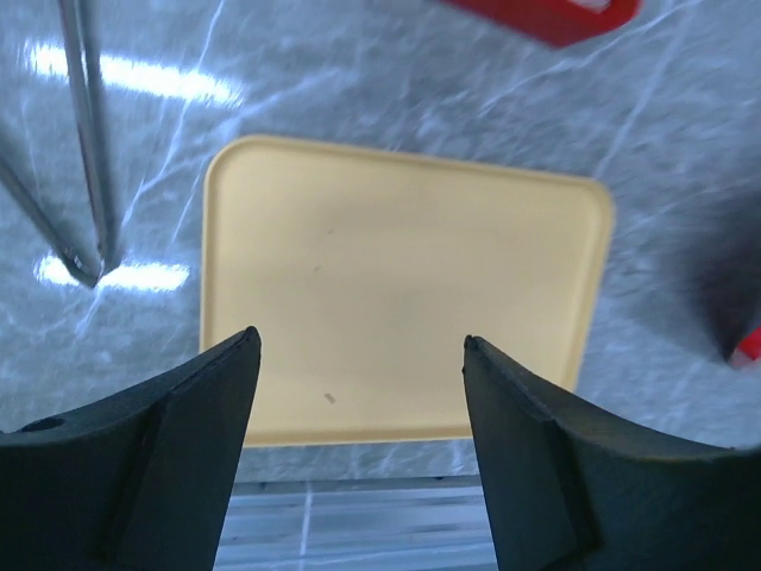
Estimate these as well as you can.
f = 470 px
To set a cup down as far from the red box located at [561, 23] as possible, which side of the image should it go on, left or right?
left

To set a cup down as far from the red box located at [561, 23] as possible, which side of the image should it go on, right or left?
left

